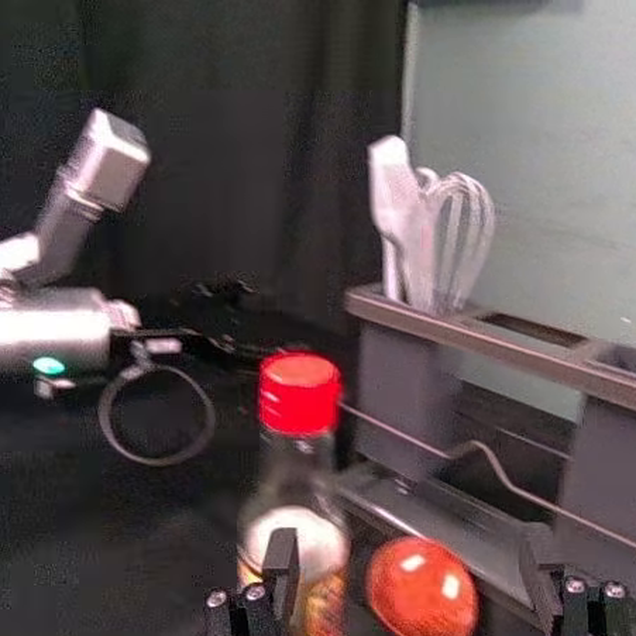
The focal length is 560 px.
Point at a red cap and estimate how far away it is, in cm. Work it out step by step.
Location: (298, 381)
Endpoints: (260, 393), (339, 393)
Apparent size = 339 - 260 = 79 px
True size: about 3.0 cm
Depth = focal length * true size / apparent size = 560 * 3.0 / 79 = 21.3 cm
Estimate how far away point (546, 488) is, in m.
0.465
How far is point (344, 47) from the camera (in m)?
0.874
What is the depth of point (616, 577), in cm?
29.4
